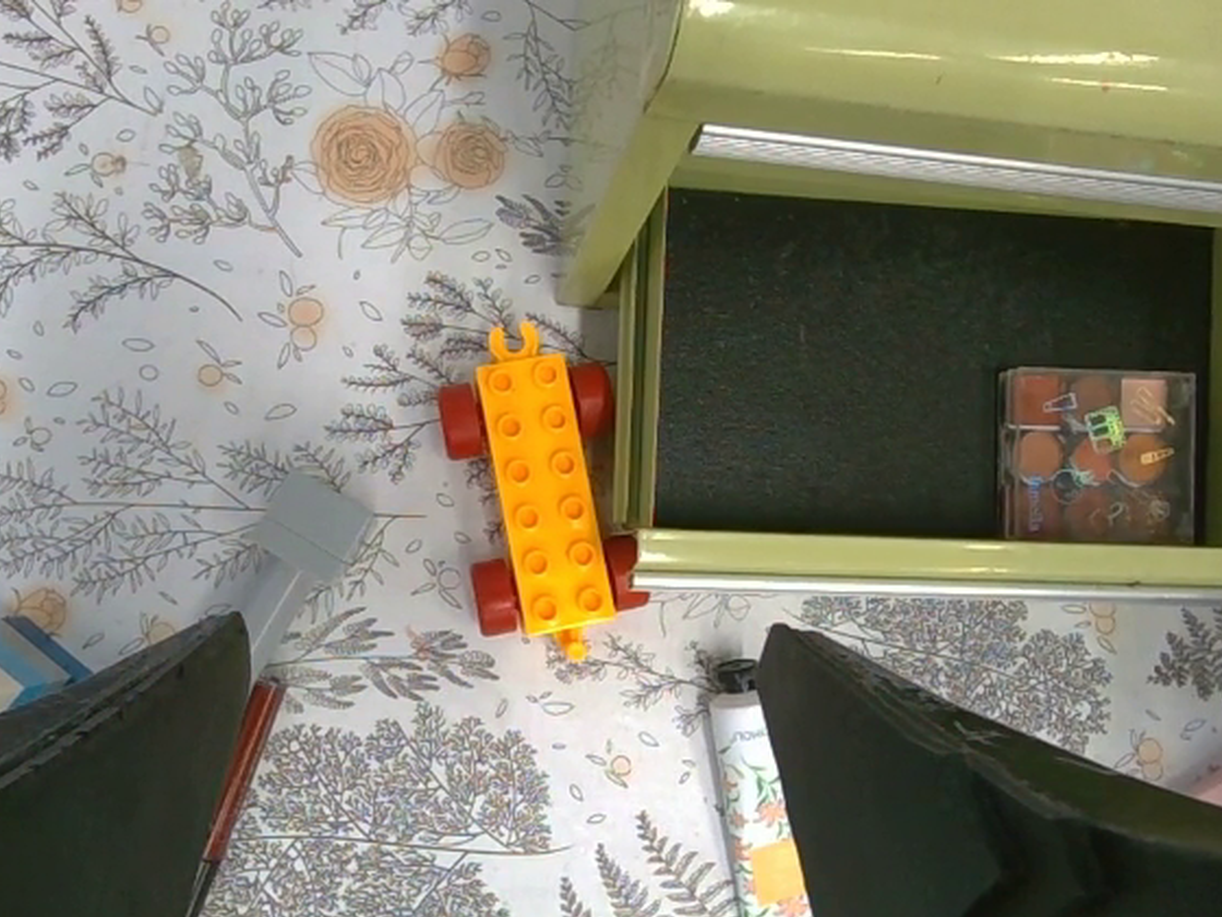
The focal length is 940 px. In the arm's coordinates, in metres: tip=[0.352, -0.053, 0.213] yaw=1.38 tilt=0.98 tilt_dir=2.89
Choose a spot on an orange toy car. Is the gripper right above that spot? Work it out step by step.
Orange toy car: at (518, 415)
Going straight down, the gripper lands at: (456, 641)
Offset right in the image ~ 0.020 m
Offset up in the image ~ 0.078 m
Image right, in the arm's axes = (cos(yaw), sin(yaw)) = (cos(1.38), sin(1.38)) = (0.190, 0.982)
Image up, in the arm's axes = (-sin(yaw), cos(yaw)) = (-0.982, 0.190)
Move = offset right * image right + offset up * image up = 0.020 * (0.190, 0.982) + 0.078 * (-0.982, 0.190) = (-0.073, 0.034) m
Goal = tip + move = (0.352, -0.053) + (-0.073, 0.034) = (0.279, -0.019) m
Length of the move = sqrt((-0.073)**2 + 0.034**2) = 0.081 m
Lined up (within 0.02 m)? 0.081 >= 0.02, so no
